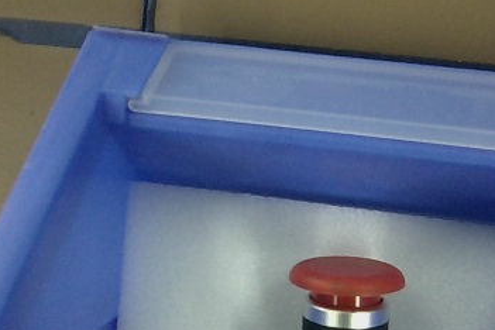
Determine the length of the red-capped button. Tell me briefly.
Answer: 38 mm.
